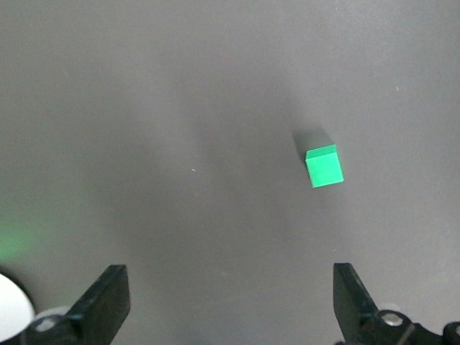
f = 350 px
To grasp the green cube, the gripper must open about 4 centimeters.
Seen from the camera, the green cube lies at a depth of 39 centimeters.
